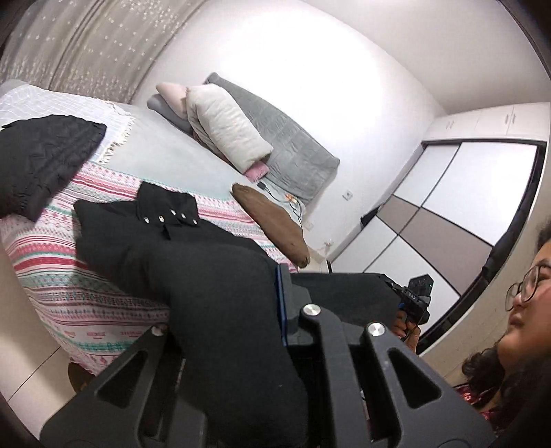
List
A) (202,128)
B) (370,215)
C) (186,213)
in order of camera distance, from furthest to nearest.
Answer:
(370,215) → (202,128) → (186,213)

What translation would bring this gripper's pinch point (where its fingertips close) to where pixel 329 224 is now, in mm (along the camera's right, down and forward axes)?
(652, -27, 2153)

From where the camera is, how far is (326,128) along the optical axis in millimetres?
2017

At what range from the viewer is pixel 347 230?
2.294 m

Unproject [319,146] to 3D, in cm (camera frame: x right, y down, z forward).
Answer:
(48.8, -76.0, 196.2)

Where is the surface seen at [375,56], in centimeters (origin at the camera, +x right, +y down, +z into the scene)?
(124.8, -198.0, 169.7)

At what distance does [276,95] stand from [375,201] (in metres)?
1.590

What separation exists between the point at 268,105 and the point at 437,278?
2078 millimetres

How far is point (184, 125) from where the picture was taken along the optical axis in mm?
1529

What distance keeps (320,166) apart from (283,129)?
522 mm

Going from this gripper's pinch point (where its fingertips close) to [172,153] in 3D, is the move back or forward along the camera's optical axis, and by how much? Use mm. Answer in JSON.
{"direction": "forward", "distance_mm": 869}

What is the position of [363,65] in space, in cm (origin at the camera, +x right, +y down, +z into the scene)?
(106.7, -180.4, 175.8)

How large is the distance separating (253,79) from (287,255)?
2.016 m

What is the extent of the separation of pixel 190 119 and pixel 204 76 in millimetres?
1015

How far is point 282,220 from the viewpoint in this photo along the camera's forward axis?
1.090 m

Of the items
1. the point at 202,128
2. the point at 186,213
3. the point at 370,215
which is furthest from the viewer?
the point at 370,215

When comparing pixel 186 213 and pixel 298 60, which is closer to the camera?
pixel 186 213

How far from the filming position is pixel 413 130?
6.203 feet

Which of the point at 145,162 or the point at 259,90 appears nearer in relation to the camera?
the point at 145,162

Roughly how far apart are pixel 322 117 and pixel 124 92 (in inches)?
92.87

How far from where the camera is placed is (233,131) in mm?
1542

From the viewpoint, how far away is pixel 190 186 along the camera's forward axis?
2.769 ft

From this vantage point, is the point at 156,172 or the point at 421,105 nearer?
the point at 156,172

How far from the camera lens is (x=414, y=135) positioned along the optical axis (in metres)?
1.904

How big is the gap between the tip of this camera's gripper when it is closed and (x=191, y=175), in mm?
925

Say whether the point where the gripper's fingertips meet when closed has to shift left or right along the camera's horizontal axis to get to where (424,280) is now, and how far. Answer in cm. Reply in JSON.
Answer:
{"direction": "right", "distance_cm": 34.7}

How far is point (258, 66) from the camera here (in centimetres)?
189.8
